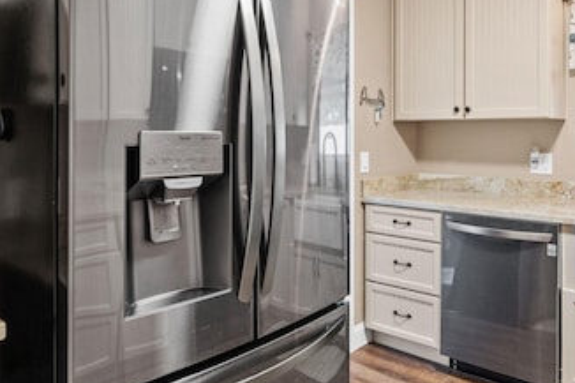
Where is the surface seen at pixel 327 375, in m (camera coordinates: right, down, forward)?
(0.14, 0.58, 1.69)

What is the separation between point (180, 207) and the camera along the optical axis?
4.30ft

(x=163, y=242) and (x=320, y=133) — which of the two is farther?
(x=320, y=133)

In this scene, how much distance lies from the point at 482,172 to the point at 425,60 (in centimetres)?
80

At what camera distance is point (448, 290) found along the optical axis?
8.75 ft

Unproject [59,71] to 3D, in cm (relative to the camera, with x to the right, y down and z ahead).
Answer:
(-45, -25, 112)

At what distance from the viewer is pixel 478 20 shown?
281 centimetres

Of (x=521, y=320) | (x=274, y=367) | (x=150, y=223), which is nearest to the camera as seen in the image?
(x=150, y=223)

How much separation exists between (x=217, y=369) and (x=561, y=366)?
175 centimetres

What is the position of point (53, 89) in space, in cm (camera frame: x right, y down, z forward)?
(-47, -22, 114)

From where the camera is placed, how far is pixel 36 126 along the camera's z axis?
1209mm

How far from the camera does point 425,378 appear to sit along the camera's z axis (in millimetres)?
2737

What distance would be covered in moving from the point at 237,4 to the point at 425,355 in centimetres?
232

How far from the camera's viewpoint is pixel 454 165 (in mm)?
3313

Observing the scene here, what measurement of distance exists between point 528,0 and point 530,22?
0.12m

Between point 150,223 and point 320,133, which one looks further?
point 320,133

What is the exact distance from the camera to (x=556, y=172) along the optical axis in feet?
9.29

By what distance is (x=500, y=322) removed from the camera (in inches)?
97.5

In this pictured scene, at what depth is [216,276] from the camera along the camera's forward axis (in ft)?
4.49

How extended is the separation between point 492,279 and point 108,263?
193 cm

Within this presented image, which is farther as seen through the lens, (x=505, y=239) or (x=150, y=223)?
(x=505, y=239)

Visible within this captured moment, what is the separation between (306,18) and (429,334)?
1968 millimetres

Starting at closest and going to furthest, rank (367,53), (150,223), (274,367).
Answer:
(150,223), (274,367), (367,53)
